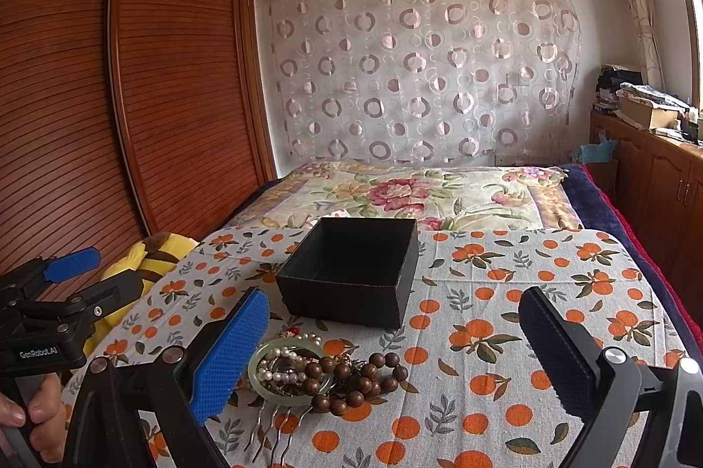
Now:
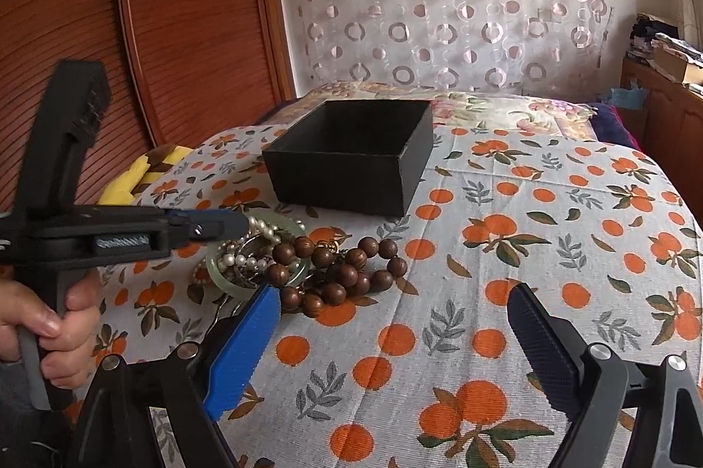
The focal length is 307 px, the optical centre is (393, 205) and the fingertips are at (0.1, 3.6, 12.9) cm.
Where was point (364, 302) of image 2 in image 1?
[377, 401]
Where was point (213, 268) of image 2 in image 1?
[253, 384]
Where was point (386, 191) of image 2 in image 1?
[385, 310]
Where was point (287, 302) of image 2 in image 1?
[319, 406]
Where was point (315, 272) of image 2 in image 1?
[337, 382]
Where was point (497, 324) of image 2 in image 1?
[481, 409]
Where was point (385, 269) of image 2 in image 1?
[391, 376]
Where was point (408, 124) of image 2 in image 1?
[398, 249]
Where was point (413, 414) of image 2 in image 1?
out of view
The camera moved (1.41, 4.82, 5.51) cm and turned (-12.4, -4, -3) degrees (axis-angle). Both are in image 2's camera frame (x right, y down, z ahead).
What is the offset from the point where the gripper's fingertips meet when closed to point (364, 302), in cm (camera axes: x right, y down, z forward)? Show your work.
Match in image 1: (377, 401)
Lens distortion: too large to triangulate
Depth ~ 18.7 cm
Right of the camera ~ -1.9 cm
Down from the camera ~ 6.2 cm
From the fingertips = (right, down, depth) - fingertips = (-1.9, 6.2, 18.7) - (0.1, 3.6, 12.9) = (-2.0, 2.6, 5.8) cm
Between the fingers? no
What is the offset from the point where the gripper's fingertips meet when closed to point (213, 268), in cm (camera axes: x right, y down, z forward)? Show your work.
Match in image 1: (253, 384)
Lens distortion: too large to triangulate
Depth ~ 16.7 cm
Right of the camera ~ -11.4 cm
Down from the camera ~ 4.0 cm
From the fingertips = (right, down, depth) - fingertips = (-11.4, 4.0, 16.7) - (0.1, 3.6, 12.9) = (-11.5, 0.4, 3.8) cm
Between the fingers? no
